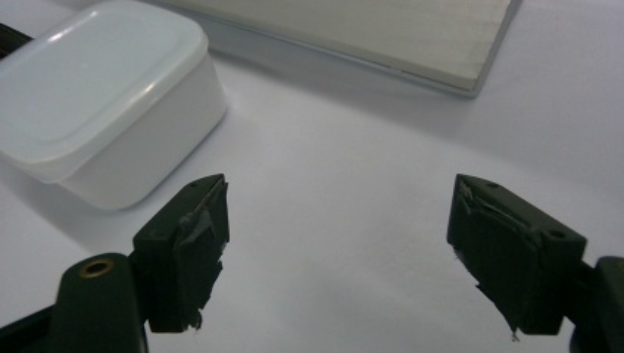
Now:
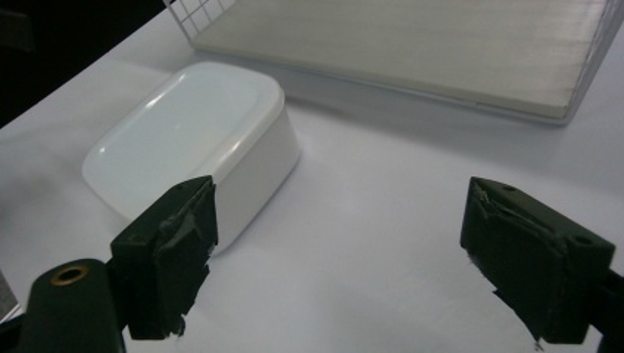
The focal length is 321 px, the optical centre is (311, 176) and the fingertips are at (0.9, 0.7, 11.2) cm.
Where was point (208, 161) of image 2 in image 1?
[115, 103]
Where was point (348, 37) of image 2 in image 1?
out of view
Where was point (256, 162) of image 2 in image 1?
[174, 110]
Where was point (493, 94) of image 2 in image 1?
[416, 64]
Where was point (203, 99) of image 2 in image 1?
[117, 38]
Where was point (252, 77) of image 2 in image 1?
[174, 19]
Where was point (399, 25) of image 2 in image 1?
out of view
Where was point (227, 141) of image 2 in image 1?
[139, 84]
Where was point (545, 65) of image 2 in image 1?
[463, 41]
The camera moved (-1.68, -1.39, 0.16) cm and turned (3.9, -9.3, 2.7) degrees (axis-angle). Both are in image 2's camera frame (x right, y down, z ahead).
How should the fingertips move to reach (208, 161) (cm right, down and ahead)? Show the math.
Same point in image 1: (115, 103)
Lens distortion: small
Without the rotation = (115, 103) rotated by (-3.9, 9.3, -2.7) degrees = (180, 138)
Parallax in x = 180 - 208 = -28 px
Pixels from centre = 180 - 311 = -131 px
Depth = (focal length * move right - pixels from centre * move ahead) / parallax = (321 * (-1.68) - (-131) * 0.16) / (-28) = (-539.28 - (-20.96)) / (-28) = -518.32 / (-28) = 18.5 cm
Right of the camera = (x - centre x) * depth / focal length = (208 - 311) * 18.5 / 321 = -5.9 cm
Down from the camera = (y - centre y) * depth / focal length = (161 - 176) * 18.5 / 321 = -0.9 cm
Offset = (right, down, depth) - fingertips = (-5.9, -0.9, 18.5) - (0.9, 0.7, 11.2) = (-6.8, -1.6, 7.3) cm
Between the fingers? no
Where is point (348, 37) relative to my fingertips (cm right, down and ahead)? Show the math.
Same point in image 1: out of view, so can't triangulate
Depth by eye ~ 30.4 cm
Right of the camera = (x - centre x) * depth / focal length = (348 - 311) * 30.4 / 321 = 3.5 cm
Down from the camera = (y - centre y) * depth / focal length = (37 - 176) * 30.4 / 321 = -13.2 cm
Offset = (right, down, depth) - fingertips = (3.5, -13.2, 30.4) - (0.9, 0.7, 11.2) = (2.6, -13.9, 19.2) cm
Between the fingers? no
